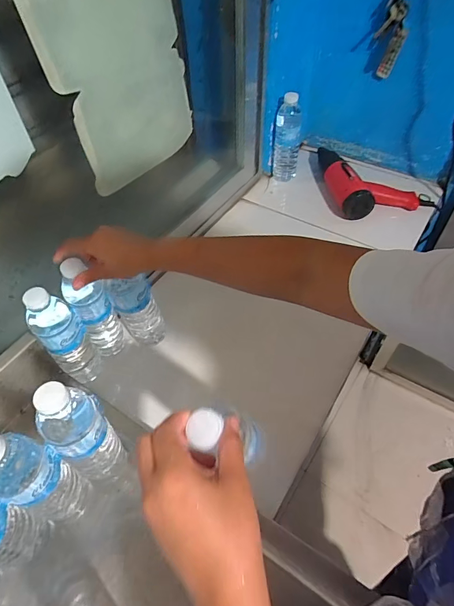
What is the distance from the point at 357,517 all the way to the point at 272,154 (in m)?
1.194

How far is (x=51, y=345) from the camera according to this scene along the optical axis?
53.1 cm

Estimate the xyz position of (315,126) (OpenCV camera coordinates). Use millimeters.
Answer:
(239, -475, 987)

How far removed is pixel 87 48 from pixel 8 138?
14.4 centimetres

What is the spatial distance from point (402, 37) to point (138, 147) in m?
0.606

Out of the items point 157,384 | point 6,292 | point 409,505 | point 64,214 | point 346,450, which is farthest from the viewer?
point 346,450

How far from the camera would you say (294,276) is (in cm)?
43.8

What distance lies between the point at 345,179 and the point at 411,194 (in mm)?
165

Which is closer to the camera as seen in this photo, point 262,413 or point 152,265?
point 152,265

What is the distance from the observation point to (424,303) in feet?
1.001

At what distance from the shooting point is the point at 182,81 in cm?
60.6

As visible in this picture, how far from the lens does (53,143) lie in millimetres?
731

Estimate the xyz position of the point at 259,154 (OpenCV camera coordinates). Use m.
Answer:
(0.081, -0.378, 0.927)

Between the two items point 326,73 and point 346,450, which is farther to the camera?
point 346,450

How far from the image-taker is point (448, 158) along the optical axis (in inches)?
34.75

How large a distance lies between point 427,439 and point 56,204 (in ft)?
4.928

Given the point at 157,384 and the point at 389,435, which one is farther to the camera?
the point at 389,435

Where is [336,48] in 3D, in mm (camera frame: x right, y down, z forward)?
(250, -581, 834)

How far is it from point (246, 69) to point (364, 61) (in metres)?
0.285

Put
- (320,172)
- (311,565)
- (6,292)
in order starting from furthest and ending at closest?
1. (320,172)
2. (6,292)
3. (311,565)

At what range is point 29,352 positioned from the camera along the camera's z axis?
0.531 meters

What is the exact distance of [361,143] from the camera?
98.3 cm

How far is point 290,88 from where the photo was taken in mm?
873
